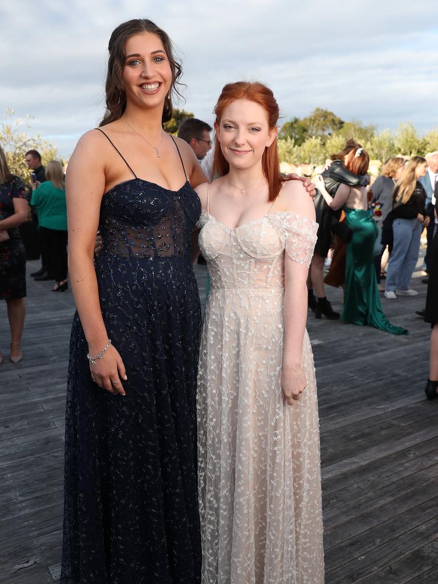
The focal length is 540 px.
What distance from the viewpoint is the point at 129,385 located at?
1788 millimetres

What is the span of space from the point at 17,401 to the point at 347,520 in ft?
8.51

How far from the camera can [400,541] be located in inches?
92.7

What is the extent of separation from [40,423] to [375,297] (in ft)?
12.6

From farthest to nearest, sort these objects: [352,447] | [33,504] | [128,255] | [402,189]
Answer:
[402,189] > [352,447] > [33,504] > [128,255]

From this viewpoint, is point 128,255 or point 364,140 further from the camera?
point 364,140

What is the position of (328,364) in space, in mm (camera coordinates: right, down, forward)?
(963, 633, 4711)

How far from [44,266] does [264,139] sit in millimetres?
8243

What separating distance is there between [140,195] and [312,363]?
0.88m

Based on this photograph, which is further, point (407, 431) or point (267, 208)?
point (407, 431)

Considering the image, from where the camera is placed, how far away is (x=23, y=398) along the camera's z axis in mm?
4055

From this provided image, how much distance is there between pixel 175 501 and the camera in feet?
6.09

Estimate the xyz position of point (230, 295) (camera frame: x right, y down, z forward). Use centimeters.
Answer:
(4, 1, 192)

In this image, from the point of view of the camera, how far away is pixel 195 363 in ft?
6.49

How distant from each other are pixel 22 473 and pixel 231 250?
77.2 inches

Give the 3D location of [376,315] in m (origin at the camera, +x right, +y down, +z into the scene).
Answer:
(1.73, 0.25, 5.89)

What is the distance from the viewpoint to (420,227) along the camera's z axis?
741 cm

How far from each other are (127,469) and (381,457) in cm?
181

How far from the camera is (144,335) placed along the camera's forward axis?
1.79 metres

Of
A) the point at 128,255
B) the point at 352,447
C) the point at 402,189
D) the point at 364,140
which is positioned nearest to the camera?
the point at 128,255

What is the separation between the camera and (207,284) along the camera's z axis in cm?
213

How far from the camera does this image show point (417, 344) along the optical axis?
17.3 feet
